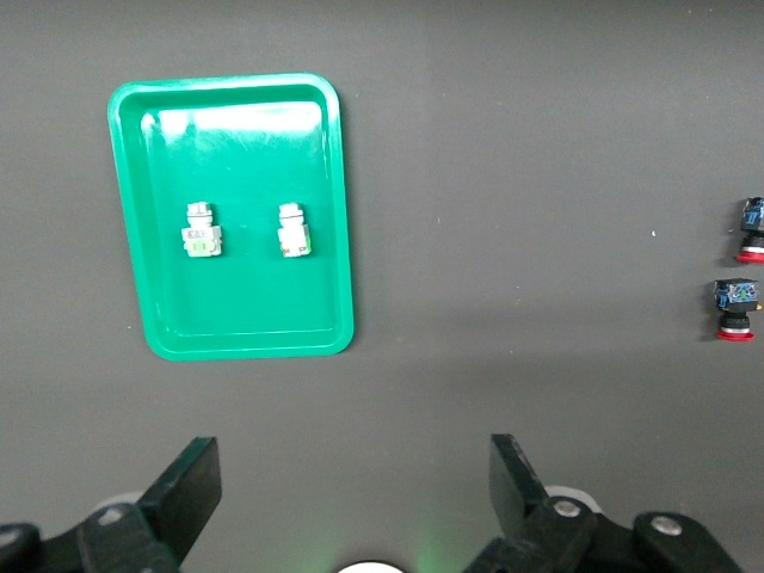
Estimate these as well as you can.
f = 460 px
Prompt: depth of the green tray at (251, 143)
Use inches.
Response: It's about 21.7 in away.

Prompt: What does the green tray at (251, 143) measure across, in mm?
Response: 264 mm wide.

